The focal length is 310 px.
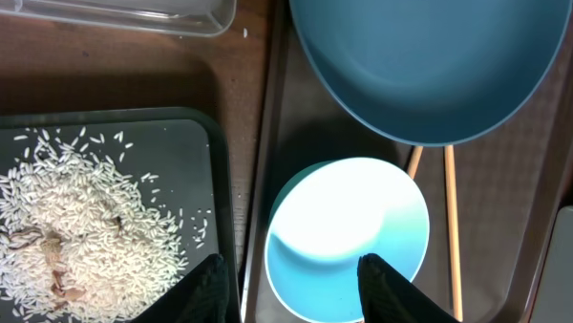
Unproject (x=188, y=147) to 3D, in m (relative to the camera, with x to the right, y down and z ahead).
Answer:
(-0.066, -0.009, 0.212)

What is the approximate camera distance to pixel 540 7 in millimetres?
216

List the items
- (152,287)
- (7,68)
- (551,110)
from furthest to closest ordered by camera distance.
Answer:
(551,110) > (152,287) > (7,68)

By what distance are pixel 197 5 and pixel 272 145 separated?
0.10 meters

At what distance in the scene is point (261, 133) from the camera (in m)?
0.22

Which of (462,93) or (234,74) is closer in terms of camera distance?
(234,74)

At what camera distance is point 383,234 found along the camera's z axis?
0.25 meters

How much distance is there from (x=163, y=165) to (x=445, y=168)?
228 mm

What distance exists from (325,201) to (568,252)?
277 mm

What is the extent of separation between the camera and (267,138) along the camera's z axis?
22.5cm

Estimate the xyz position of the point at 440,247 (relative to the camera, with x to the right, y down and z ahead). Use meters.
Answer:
(0.144, 0.081, 0.287)

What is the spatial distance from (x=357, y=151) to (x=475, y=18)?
5.48 inches

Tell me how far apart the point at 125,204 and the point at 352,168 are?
0.16m

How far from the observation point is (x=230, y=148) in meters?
0.22

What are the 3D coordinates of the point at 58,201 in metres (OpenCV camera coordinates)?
(-0.141, 0.024, 0.192)

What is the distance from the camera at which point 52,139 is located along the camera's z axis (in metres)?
0.19

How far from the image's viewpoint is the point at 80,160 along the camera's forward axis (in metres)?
0.20

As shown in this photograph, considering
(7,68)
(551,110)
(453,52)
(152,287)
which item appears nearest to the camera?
(7,68)

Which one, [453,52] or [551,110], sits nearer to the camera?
[453,52]

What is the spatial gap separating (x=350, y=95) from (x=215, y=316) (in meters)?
0.17

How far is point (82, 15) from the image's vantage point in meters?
0.18

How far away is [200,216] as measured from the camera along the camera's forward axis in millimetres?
223
